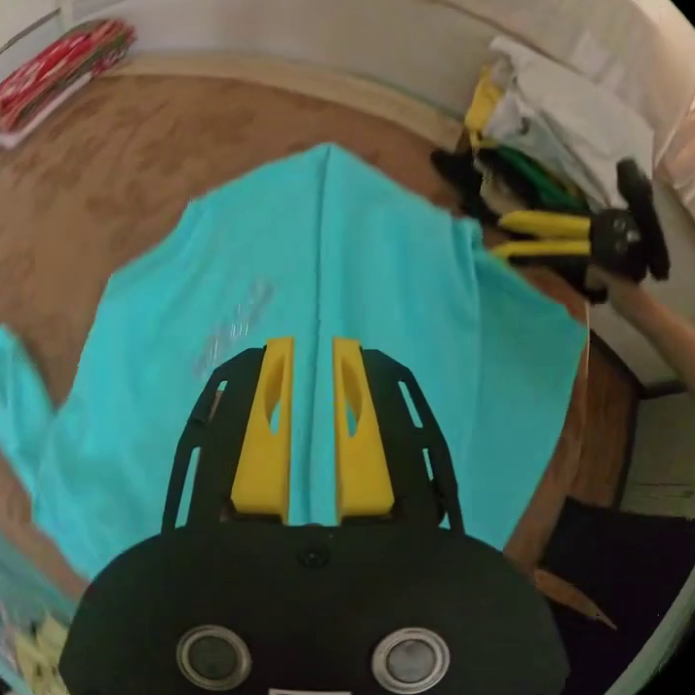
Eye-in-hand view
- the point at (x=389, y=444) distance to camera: 0.078 meters
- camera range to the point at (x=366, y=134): 0.414 meters
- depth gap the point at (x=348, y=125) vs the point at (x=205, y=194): 0.078 meters
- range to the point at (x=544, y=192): 0.370 meters
